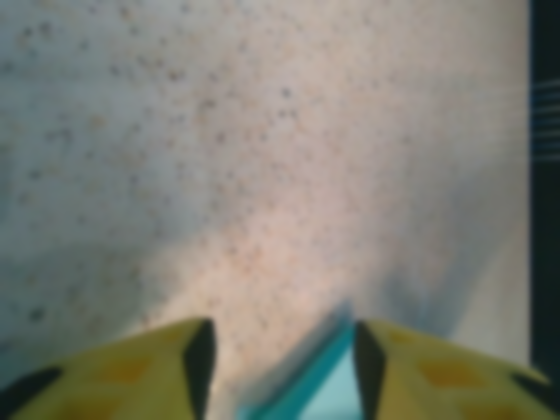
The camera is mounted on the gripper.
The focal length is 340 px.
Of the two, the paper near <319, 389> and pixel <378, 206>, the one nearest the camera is the paper near <319, 389>.
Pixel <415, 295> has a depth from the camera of 0.23 m.
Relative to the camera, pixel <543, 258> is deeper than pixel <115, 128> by 0.46 m.
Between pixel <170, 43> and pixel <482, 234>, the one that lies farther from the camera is pixel <482, 234>.
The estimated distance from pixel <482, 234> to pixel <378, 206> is 0.21 m.
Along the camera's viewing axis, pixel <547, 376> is 0.58 m out.
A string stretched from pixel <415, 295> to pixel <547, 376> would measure 0.55 m.
